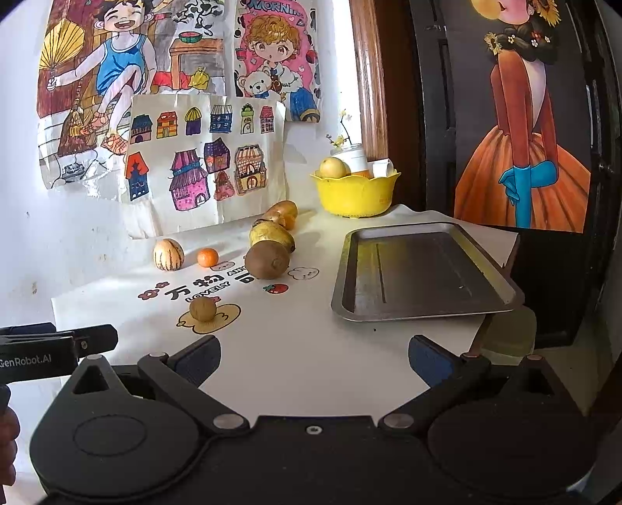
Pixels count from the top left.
Which would survive longer if the image were gradually cropped from the left: the white jar or the small brown fruit at column 201, row 307? The white jar
After a quarter turn clockwise, is the pale fruit at column 331, row 169 above or below the small orange at column 208, row 256? Below
Which appears later when sweeping across the photo from right to left, the small orange at column 208, row 256 or the white jar? The small orange
Suppose a person claims the white jar is farther from the lens than the small brown fruit at column 201, row 307. Is that person wrong or right? Right
Suppose the small brown fruit at column 201, row 307 gets the label 'smaller item' and the kiwi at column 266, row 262 gets 'larger item'. Is that labeling mistaken? No
